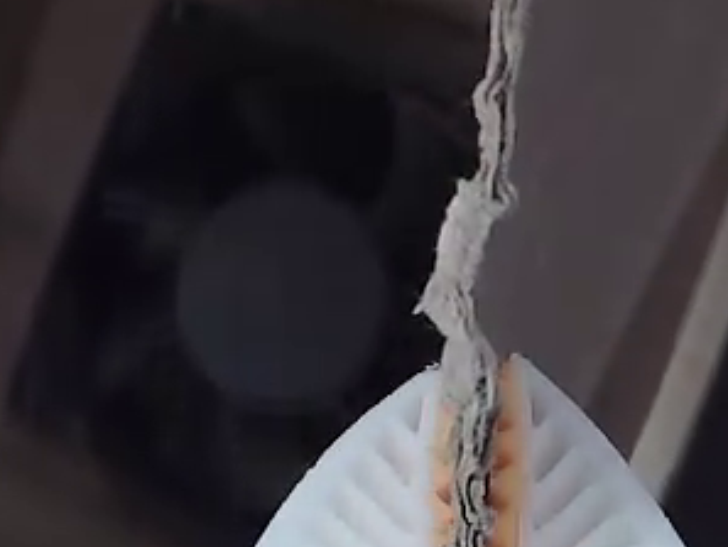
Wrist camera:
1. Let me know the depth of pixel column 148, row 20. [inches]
11.5 inches
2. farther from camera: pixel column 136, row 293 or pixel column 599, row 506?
Pixel column 136, row 293
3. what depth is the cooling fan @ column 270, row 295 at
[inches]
10.5 inches
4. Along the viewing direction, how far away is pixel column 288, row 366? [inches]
10.5 inches
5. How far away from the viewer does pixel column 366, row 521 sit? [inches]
4.8 inches
